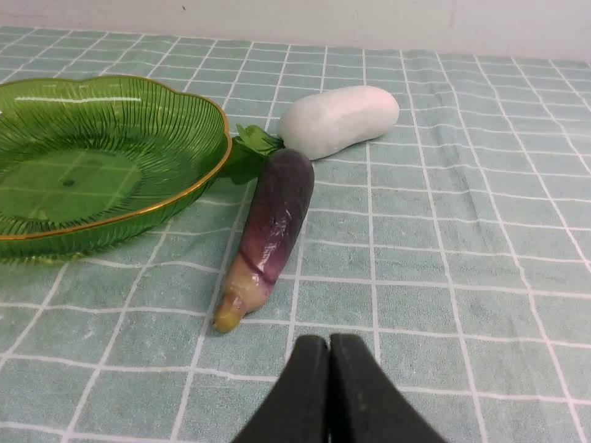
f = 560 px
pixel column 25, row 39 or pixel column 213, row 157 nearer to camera pixel column 213, row 157
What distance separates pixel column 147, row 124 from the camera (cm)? 49.5
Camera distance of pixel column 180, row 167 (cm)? 45.2
